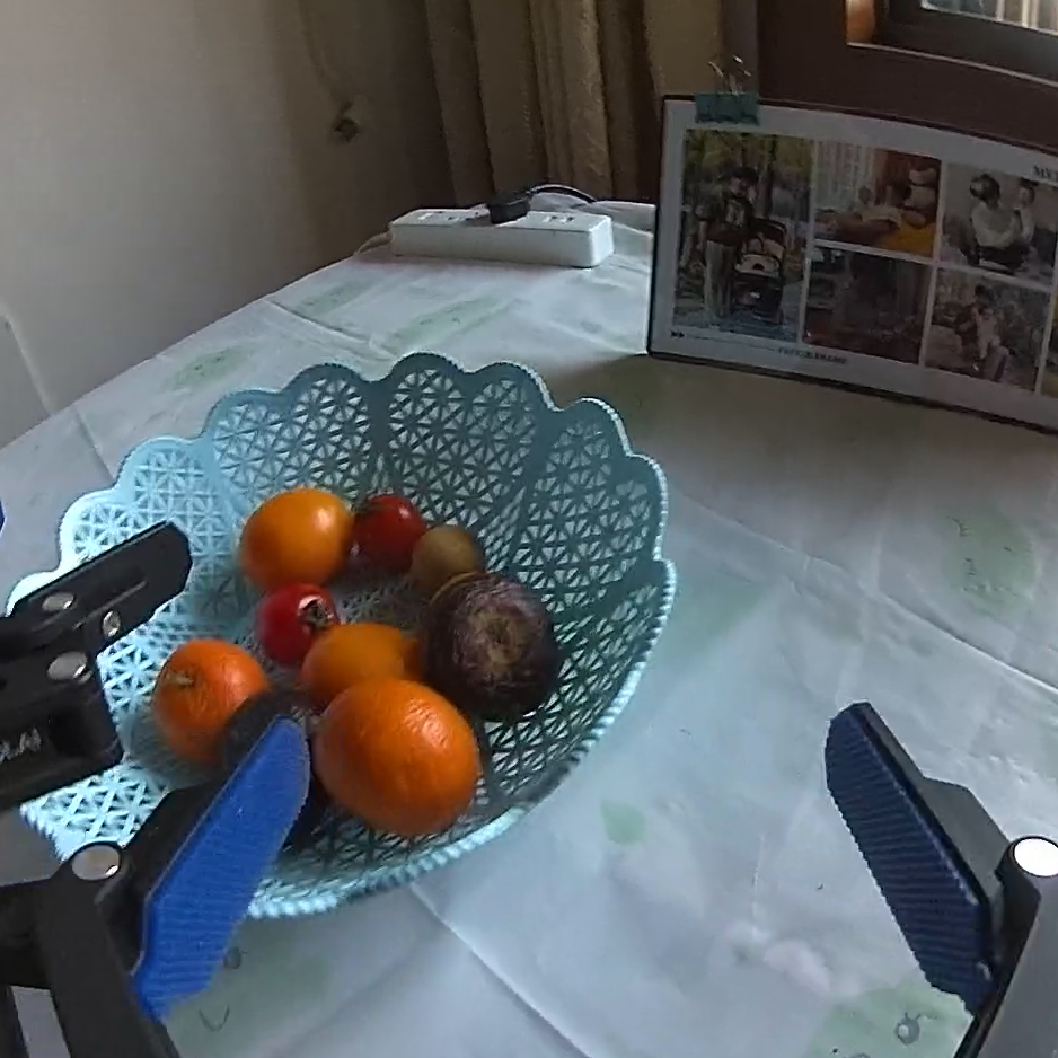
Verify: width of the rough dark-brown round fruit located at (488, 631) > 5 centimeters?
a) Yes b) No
b
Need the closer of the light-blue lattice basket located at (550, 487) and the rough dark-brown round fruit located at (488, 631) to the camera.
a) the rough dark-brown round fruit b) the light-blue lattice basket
a
